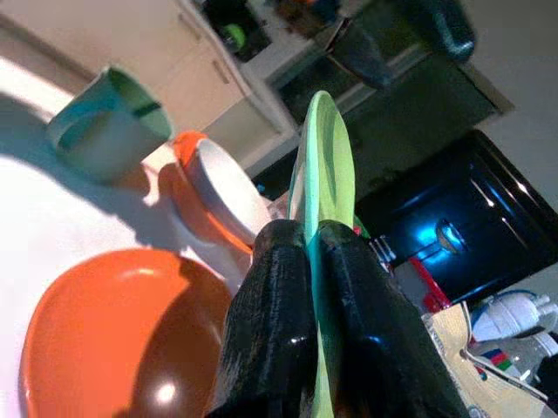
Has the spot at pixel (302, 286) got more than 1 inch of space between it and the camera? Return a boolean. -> true
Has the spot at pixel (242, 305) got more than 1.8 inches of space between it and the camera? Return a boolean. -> true
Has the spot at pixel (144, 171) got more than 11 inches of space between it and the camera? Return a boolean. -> true
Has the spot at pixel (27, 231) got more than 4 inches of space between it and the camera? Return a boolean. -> true
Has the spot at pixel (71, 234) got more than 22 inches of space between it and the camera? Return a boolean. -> false
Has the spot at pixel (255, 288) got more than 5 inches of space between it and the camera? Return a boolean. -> false
